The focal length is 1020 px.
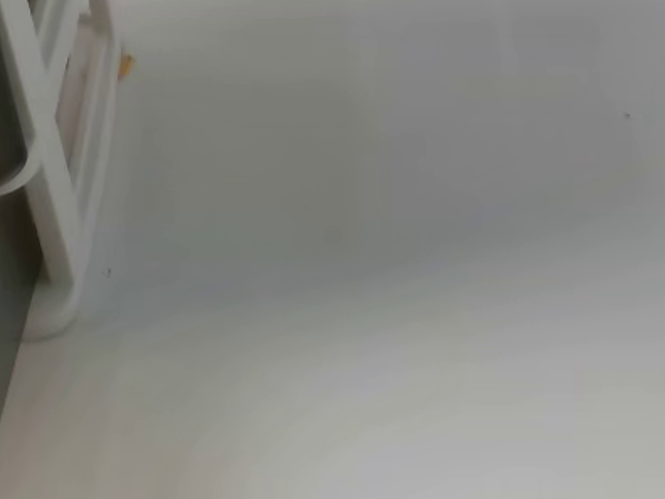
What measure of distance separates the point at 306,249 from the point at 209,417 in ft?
0.336

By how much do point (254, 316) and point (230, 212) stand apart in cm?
6.6

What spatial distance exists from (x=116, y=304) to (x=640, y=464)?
0.234 m

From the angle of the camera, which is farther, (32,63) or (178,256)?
(178,256)

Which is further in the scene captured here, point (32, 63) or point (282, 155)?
point (282, 155)

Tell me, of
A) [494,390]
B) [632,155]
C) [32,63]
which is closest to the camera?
[32,63]

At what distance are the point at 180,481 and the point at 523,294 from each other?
180 mm

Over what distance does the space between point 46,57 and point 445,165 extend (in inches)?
8.73

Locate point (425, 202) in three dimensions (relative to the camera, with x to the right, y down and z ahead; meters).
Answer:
(0.046, -0.024, 0.516)

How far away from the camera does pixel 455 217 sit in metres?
0.511

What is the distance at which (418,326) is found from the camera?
1.528ft

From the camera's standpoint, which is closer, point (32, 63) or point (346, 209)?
point (32, 63)

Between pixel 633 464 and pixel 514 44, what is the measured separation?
26.7cm

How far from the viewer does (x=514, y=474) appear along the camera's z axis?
42.2 centimetres

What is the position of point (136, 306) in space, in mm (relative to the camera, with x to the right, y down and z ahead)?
(-90, 26, 464)

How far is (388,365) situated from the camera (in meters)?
0.452

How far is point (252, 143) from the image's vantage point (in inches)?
21.15

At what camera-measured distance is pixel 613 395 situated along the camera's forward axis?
0.449 meters

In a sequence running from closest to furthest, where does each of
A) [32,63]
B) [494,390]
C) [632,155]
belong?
1. [32,63]
2. [494,390]
3. [632,155]

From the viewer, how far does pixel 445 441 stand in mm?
430

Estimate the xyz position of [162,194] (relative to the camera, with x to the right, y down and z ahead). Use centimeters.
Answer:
(-8.6, -2.8, 51.1)

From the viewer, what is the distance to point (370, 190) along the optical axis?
52.0cm

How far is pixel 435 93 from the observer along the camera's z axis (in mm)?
570
